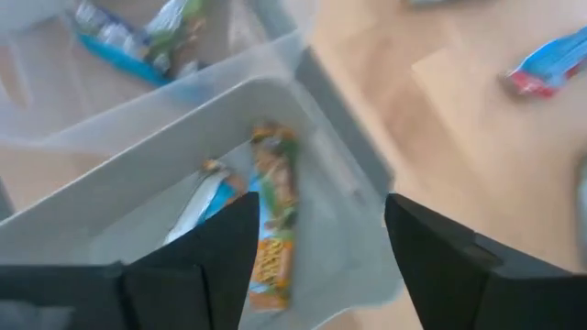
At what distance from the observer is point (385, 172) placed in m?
0.239

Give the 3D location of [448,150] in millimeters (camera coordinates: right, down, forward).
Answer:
(130, -10, 242)

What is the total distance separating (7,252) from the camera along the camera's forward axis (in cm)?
16.0

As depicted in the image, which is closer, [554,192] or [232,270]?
[232,270]

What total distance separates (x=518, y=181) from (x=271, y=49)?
236mm

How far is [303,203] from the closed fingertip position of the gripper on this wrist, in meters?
0.121

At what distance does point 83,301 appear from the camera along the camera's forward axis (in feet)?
0.109

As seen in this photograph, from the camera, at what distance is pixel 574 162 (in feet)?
0.787

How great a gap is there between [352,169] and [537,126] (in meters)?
0.163

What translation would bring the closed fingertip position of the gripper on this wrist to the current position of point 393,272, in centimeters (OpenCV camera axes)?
(4.6, 4.3, 5.4)

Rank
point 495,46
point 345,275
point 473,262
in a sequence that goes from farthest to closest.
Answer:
1. point 495,46
2. point 345,275
3. point 473,262

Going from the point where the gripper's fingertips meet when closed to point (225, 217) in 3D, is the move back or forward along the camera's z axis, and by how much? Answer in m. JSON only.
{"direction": "back", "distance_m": 0.025}

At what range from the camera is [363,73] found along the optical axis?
25.6 cm

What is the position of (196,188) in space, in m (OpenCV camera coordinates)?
(-0.072, 0.019, 0.221)

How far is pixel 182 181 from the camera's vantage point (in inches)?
9.26

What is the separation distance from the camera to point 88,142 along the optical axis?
9.59 inches

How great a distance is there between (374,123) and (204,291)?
214mm

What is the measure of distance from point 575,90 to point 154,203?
0.368 m

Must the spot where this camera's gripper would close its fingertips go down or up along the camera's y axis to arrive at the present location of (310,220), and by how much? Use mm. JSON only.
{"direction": "down", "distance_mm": 26}

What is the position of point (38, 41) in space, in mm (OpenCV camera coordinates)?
(-226, -108, 259)

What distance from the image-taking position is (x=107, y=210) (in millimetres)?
205

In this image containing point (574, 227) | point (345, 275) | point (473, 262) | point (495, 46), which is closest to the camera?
point (473, 262)

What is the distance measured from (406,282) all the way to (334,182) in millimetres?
149

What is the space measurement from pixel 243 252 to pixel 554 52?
0.957 feet

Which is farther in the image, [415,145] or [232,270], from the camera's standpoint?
[415,145]

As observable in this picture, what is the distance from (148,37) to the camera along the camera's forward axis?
237mm
